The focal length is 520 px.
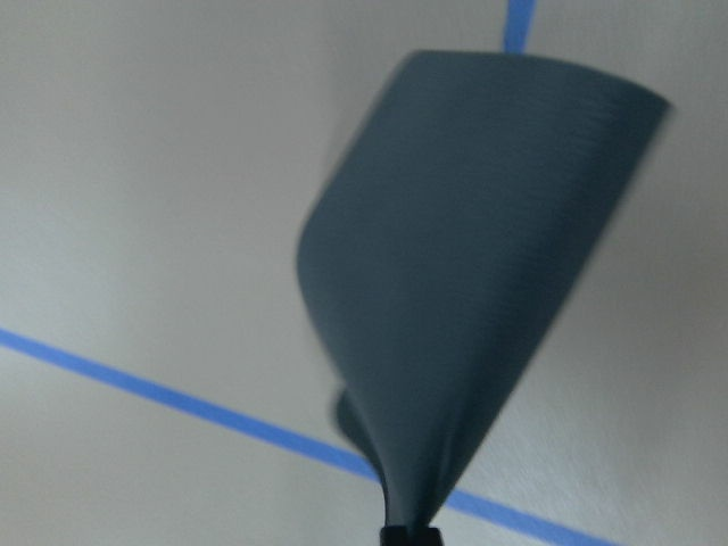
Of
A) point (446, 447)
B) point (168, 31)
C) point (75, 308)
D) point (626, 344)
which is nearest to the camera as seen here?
point (446, 447)

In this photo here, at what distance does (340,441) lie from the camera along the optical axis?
0.779 feet

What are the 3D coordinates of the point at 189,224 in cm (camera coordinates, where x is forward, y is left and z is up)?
(23.9, 8.0, 2.1)

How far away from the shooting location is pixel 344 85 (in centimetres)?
20.5

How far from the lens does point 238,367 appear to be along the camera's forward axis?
24.6cm

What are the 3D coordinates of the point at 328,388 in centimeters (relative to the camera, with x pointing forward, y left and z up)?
(23.4, 1.6, -5.2)

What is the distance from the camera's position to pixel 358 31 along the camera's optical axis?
0.654 ft

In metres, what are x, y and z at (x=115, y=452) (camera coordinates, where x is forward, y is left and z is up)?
(0.278, 0.132, -0.096)

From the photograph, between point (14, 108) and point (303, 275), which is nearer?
point (303, 275)

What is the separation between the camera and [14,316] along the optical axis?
0.917ft

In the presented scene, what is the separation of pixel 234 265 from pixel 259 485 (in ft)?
0.355

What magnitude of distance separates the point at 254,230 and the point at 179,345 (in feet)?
0.234

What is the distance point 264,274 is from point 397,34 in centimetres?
11.2

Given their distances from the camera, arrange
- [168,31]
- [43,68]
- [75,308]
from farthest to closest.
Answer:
1. [75,308]
2. [43,68]
3. [168,31]

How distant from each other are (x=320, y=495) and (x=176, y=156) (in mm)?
169

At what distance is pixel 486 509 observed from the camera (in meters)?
0.225

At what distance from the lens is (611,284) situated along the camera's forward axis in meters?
0.193

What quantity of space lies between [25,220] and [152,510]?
0.164 m

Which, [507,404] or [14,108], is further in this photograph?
[14,108]

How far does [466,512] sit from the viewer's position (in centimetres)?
22.8

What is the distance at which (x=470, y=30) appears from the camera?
18.8 cm

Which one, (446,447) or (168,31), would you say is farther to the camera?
(168,31)

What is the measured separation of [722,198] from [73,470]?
0.333m
